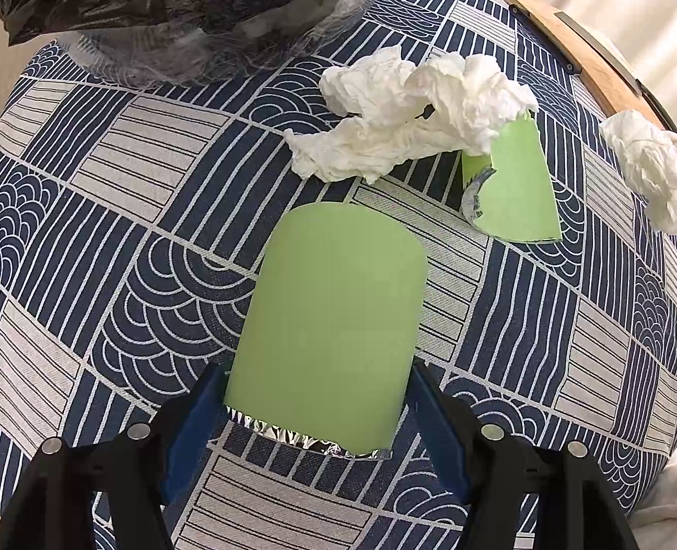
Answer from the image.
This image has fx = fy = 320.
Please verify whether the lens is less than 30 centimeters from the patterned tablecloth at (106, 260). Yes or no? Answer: yes
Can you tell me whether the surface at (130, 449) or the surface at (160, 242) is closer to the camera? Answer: the surface at (130, 449)
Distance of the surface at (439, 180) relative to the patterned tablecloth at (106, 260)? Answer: roughly 17 centimeters
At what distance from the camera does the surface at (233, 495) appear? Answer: roughly 11 centimeters
